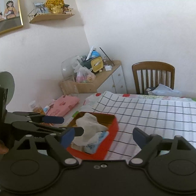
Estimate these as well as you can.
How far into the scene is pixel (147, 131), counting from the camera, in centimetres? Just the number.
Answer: 37.4
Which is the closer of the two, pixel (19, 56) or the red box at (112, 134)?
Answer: red box at (112, 134)
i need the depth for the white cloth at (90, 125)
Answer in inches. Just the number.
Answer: 14.2
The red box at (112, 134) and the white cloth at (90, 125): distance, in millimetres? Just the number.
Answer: 91
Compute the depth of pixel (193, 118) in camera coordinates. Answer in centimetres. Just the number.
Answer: 32.6
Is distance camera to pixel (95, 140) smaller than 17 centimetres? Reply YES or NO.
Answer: NO.
